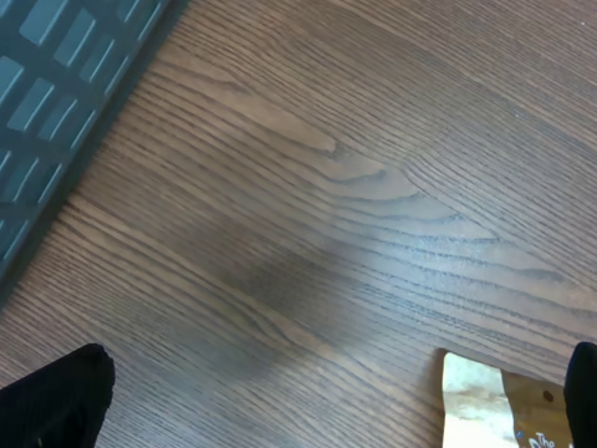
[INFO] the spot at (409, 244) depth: 277 millimeters
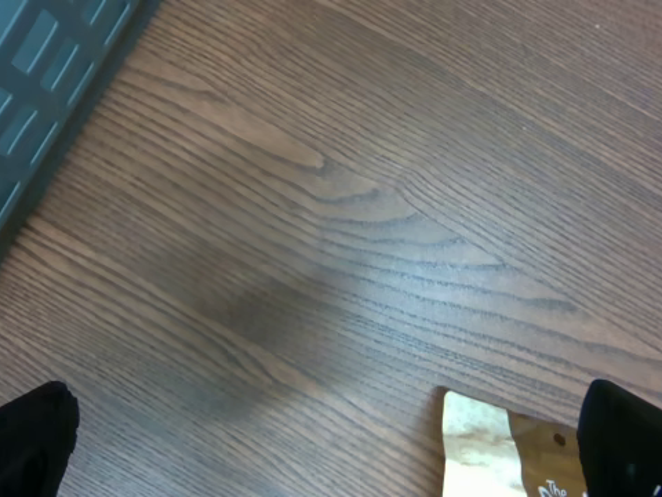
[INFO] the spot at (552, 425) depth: 284 millimeters
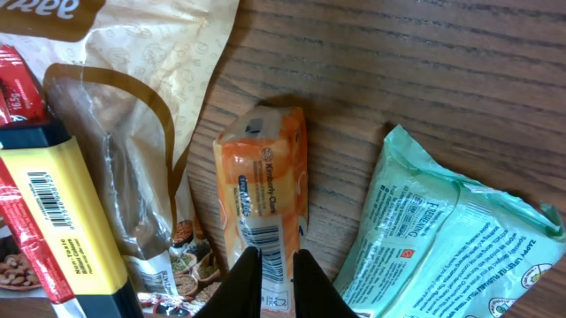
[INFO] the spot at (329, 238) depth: 157 millimeters
